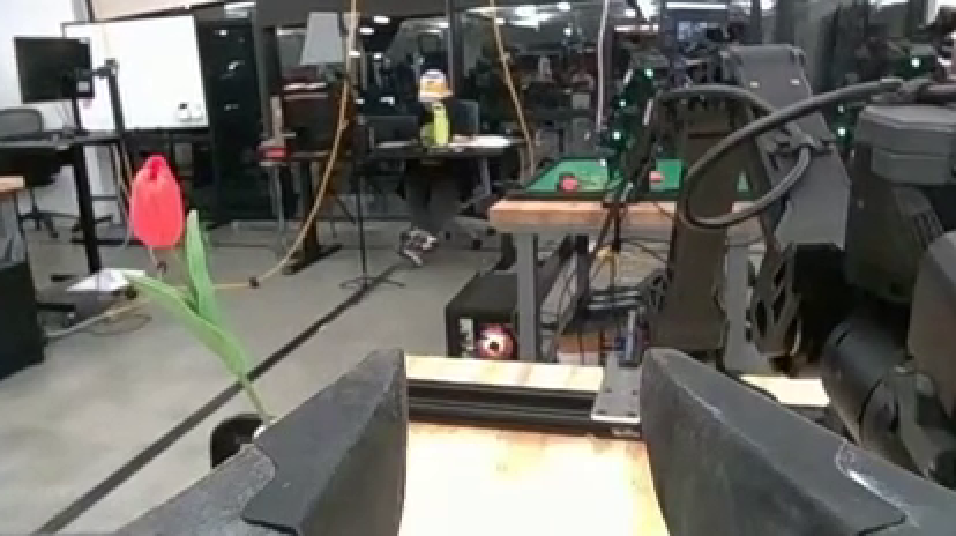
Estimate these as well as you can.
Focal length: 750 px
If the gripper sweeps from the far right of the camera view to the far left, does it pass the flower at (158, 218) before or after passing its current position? after
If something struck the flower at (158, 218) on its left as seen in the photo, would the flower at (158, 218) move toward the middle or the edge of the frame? the middle
